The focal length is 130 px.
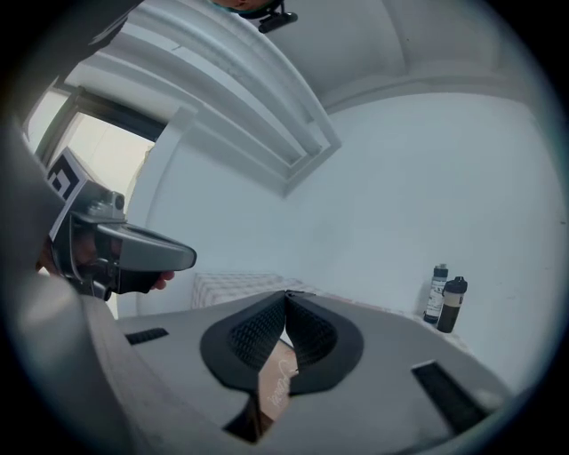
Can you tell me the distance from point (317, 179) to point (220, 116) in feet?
2.816

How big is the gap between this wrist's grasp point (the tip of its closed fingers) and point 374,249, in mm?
762

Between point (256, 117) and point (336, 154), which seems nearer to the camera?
point (256, 117)

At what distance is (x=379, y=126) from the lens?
0.780m

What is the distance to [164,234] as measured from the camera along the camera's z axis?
53.4cm

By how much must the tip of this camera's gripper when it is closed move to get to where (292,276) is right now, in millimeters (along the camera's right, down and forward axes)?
(59, 336, 851)

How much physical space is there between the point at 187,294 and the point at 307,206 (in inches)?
39.19

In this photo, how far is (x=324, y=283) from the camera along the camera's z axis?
79.7 centimetres

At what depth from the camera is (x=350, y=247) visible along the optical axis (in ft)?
2.490

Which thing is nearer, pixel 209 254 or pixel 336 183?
pixel 209 254

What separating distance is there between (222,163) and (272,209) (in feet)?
1.734

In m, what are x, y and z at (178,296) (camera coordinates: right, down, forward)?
(-0.577, 0.385, 0.552)

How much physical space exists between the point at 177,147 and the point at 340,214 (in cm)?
106.0

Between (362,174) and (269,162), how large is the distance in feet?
2.450

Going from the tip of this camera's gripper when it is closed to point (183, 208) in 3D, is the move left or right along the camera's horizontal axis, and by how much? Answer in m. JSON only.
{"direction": "left", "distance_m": 0.538}

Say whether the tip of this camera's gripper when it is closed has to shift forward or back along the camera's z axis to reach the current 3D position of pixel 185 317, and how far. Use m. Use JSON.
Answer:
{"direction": "back", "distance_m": 0.057}

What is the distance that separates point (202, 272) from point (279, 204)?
806 mm

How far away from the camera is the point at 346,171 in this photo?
891 mm

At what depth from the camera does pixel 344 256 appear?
76.8 centimetres

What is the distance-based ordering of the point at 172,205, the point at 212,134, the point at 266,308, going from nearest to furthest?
1. the point at 266,308
2. the point at 172,205
3. the point at 212,134

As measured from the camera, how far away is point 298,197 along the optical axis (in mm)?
1117

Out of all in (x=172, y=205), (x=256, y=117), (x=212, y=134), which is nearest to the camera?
(x=172, y=205)

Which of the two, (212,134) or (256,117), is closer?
(212,134)

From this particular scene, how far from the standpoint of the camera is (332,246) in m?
0.834

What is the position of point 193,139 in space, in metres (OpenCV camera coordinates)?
(-0.535, -0.492, 0.606)

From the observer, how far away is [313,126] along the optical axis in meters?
1.206

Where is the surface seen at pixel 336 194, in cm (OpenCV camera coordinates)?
(35.9, -21.7, 90.4)
